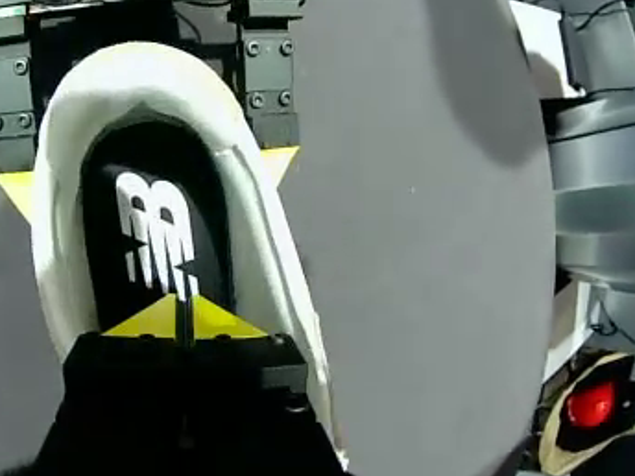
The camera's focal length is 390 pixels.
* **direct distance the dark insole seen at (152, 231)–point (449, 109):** 8.7 inches
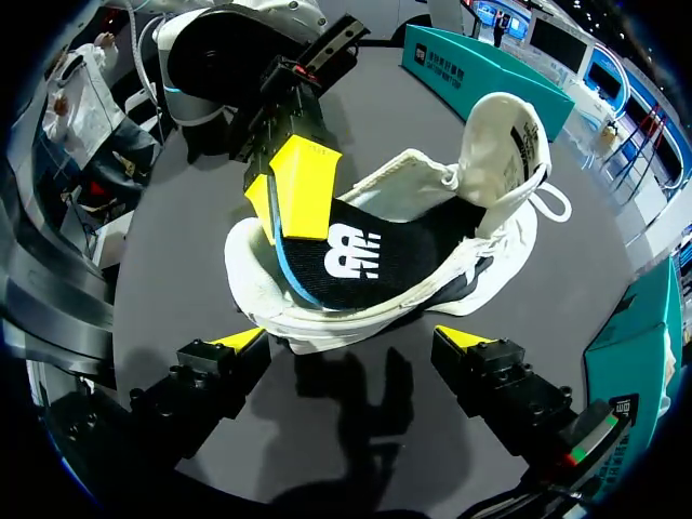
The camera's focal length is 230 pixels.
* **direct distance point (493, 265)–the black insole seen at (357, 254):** 5.0 inches
